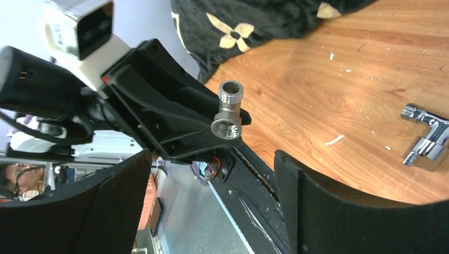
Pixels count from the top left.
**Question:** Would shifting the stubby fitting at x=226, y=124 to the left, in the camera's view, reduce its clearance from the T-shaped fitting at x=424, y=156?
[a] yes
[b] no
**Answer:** b

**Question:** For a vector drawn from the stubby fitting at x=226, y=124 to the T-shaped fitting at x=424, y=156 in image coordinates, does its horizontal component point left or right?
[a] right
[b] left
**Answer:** a

